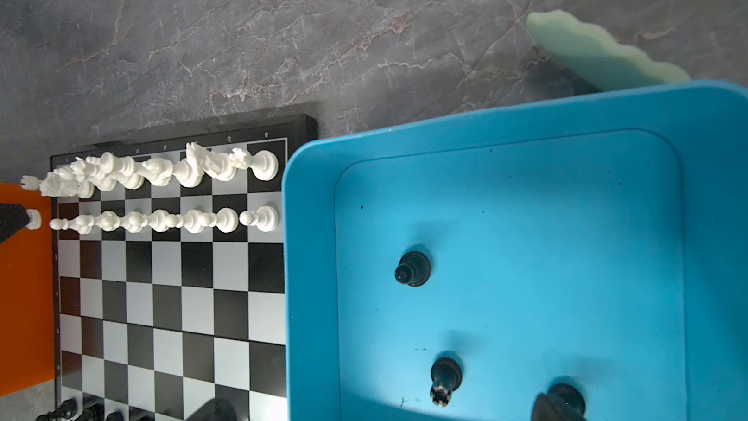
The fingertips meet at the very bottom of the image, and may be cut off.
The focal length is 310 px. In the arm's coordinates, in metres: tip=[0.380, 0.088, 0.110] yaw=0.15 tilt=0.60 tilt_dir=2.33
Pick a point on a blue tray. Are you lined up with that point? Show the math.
Blue tray: at (591, 215)
Spot straight below the gripper: (437, 326)
Error right in the image ≈ 0.079 m
Error up in the image ≈ 0.059 m
Image right, in the arm's axes = (cos(yaw), sin(yaw)) = (cos(0.15), sin(0.15)) = (0.989, 0.149)
Image up, in the arm's axes = (-sin(yaw), cos(yaw)) = (-0.149, 0.989)
Move = error right * image right + error up * image up = 0.079 * (0.989, 0.149) + 0.059 * (-0.149, 0.989) = (0.069, 0.070) m
New position = tip + move = (0.380, 0.088) + (0.069, 0.070) = (0.449, 0.158) m
Length of the move = sqrt(0.069^2 + 0.070^2) = 0.098 m
Lined up (within 0.02 m)? 0.098 >= 0.02, so no
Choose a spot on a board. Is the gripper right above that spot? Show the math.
Board: at (171, 325)
Spot straight below the gripper: (437, 326)
Error right in the image ≈ -0.200 m
Error up in the image ≈ -0.013 m
Image right, in the arm's axes = (cos(yaw), sin(yaw)) = (cos(0.15), sin(0.15)) = (0.989, 0.149)
Image up, in the arm's axes = (-sin(yaw), cos(yaw)) = (-0.149, 0.989)
Move = error right * image right + error up * image up = -0.200 * (0.989, 0.149) + (-0.013) * (-0.149, 0.989) = (-0.196, -0.043) m
New position = tip + move = (0.380, 0.088) + (-0.196, -0.043) = (0.184, 0.045) m
Length of the move = sqrt((-0.196)^2 + (-0.043)^2) = 0.201 m
Lined up (within 0.02 m)? 0.201 >= 0.02, so no
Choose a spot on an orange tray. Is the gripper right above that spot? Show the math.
Orange tray: at (22, 341)
Spot straight below the gripper: (437, 326)
Error right in the image ≈ -0.375 m
Error up in the image ≈ -0.038 m
Image right, in the arm's axes = (cos(yaw), sin(yaw)) = (cos(0.15), sin(0.15)) = (0.989, 0.149)
Image up, in the arm's axes = (-sin(yaw), cos(yaw)) = (-0.149, 0.989)
Move = error right * image right + error up * image up = -0.375 * (0.989, 0.149) + (-0.038) * (-0.149, 0.989) = (-0.365, -0.093) m
New position = tip + move = (0.380, 0.088) + (-0.365, -0.093) = (0.015, -0.005) m
Length of the move = sqrt((-0.365)^2 + (-0.093)^2) = 0.377 m
Lined up (within 0.02 m)? 0.377 >= 0.02, so no
